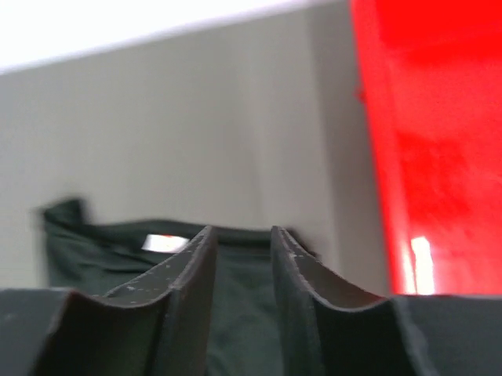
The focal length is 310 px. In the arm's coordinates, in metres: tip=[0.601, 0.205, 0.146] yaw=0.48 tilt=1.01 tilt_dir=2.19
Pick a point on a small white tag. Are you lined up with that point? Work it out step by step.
Small white tag: at (165, 242)
Going straight down, the gripper lands at: (272, 230)
Error right in the picture: about -0.095 m
Error up in the picture: about -0.011 m
Picture right, in the arm's axes = (cos(yaw), sin(yaw)) = (cos(0.48), sin(0.48)) = (0.887, 0.462)
Picture up, in the arm's axes = (-sin(yaw), cos(yaw)) = (-0.462, 0.887)
Move = error right * picture right + error up * picture up = -0.095 * (0.887, 0.462) + (-0.011) * (-0.462, 0.887) = (-0.079, -0.054) m
Target = tip + move = (0.601, 0.205) + (-0.079, -0.054) = (0.522, 0.151) m
Length of the move = sqrt((-0.079)^2 + (-0.054)^2) = 0.096 m
Lined up (within 0.02 m)? 0.096 >= 0.02, so no
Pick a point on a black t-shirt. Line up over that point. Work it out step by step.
Black t-shirt: at (102, 255)
Going straight down, the gripper lands at: (272, 230)
Error right in the picture: about -0.156 m
Error up in the picture: about -0.024 m
Picture right, in the arm's axes = (cos(yaw), sin(yaw)) = (cos(0.48), sin(0.48)) = (0.887, 0.462)
Picture up, in the arm's axes = (-sin(yaw), cos(yaw)) = (-0.462, 0.887)
Move = error right * picture right + error up * picture up = -0.156 * (0.887, 0.462) + (-0.024) * (-0.462, 0.887) = (-0.127, -0.093) m
Target = tip + move = (0.601, 0.205) + (-0.127, -0.093) = (0.474, 0.112) m
Length of the move = sqrt((-0.127)^2 + (-0.093)^2) = 0.157 m
Lined up before moving (within 0.02 m)? 0.157 >= 0.02, so no
